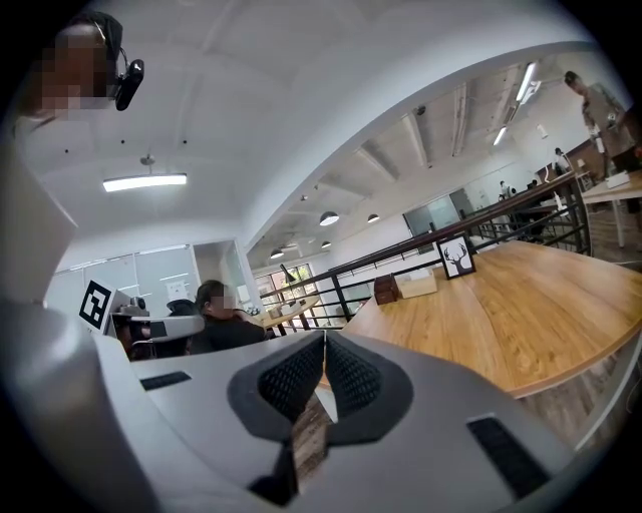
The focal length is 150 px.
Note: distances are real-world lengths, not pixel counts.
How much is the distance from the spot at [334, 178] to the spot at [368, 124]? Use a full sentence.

The distance separating the spot at [334, 178] and the spot at [368, 124] is roughly 3.71 m.

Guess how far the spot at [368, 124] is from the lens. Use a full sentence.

The estimated depth of the spot at [368, 124] from the camera is 1.15 m.

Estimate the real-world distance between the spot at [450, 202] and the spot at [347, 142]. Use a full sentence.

The spot at [347, 142] lies at a distance from the spot at [450, 202] of about 6.58 m.

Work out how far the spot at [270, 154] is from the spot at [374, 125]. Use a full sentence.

Taking depth into account, the spot at [270, 154] and the spot at [374, 125] are 1.86 m apart.

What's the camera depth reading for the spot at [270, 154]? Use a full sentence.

Along the camera's viewing axis, the spot at [270, 154] is 2.25 m out.

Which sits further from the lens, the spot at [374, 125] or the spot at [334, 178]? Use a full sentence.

Measured from the camera, the farther of the spot at [334, 178] and the spot at [374, 125] is the spot at [334, 178].

